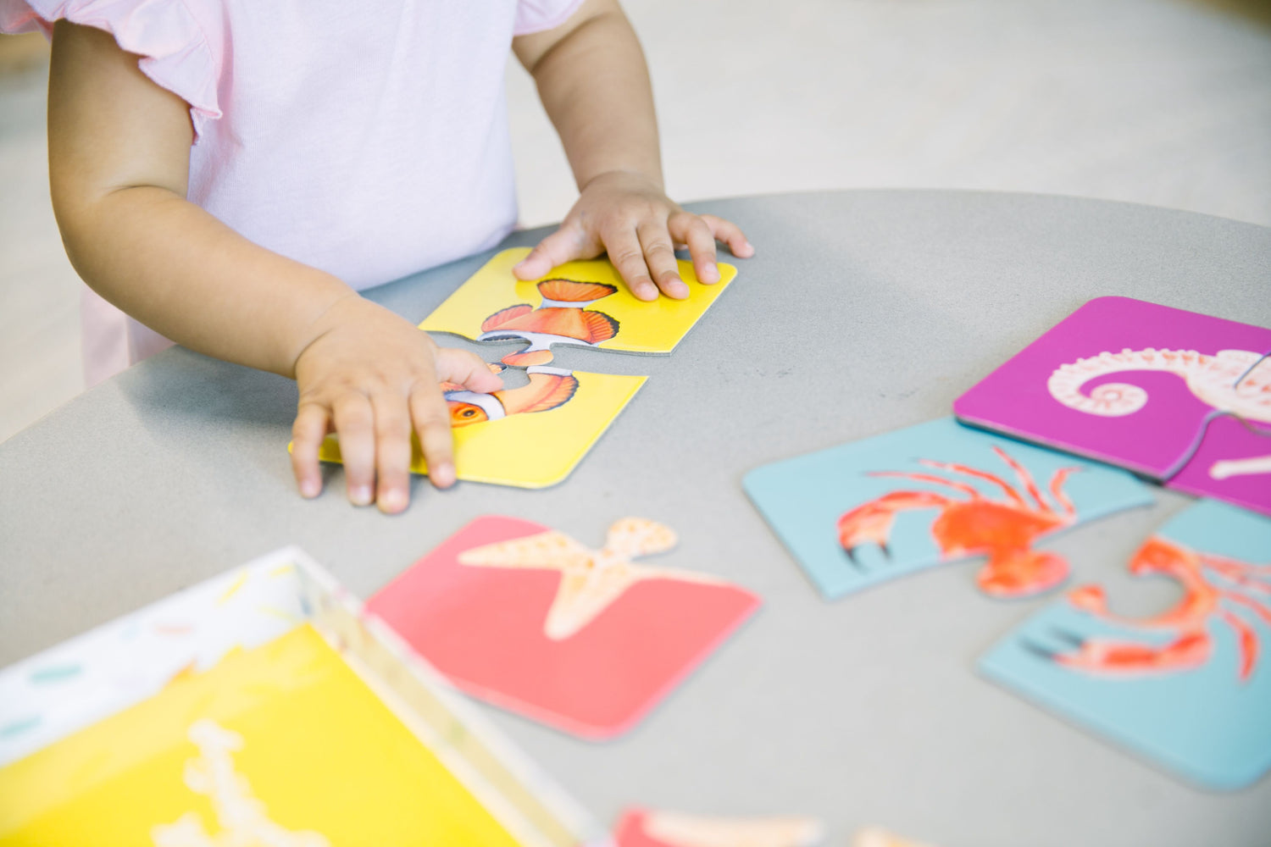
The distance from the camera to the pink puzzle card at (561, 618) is 326 mm.
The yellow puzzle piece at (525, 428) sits 399 mm from the camera.
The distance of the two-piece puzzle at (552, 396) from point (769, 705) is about 144 mm.
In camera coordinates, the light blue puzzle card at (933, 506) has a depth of 348 mm.
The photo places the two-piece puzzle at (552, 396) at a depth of 413 mm.
